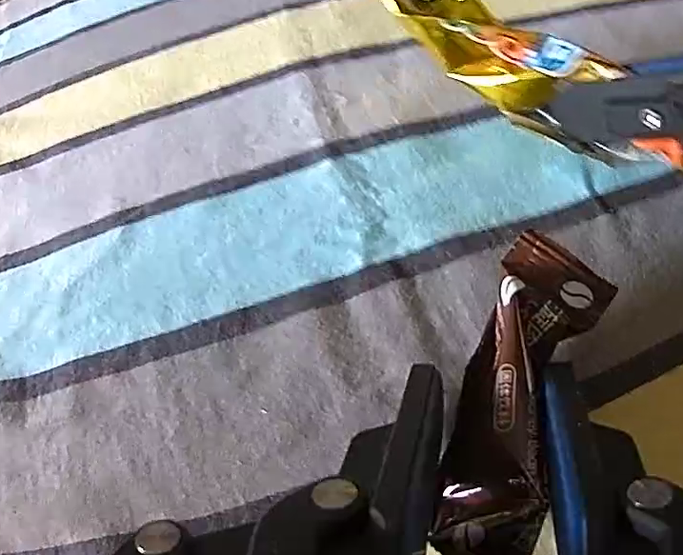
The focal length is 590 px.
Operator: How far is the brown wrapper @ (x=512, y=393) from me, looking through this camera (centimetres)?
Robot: approx. 10.5 cm
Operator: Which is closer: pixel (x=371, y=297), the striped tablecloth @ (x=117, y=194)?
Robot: pixel (x=371, y=297)
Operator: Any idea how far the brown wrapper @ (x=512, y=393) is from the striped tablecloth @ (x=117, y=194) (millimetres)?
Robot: approx. 146 mm
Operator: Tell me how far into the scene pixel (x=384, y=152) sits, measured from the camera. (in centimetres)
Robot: approx. 18.1 cm
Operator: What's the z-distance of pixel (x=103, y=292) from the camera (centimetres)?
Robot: approx. 16.6 cm
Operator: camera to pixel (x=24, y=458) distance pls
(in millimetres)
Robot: approx. 138 mm
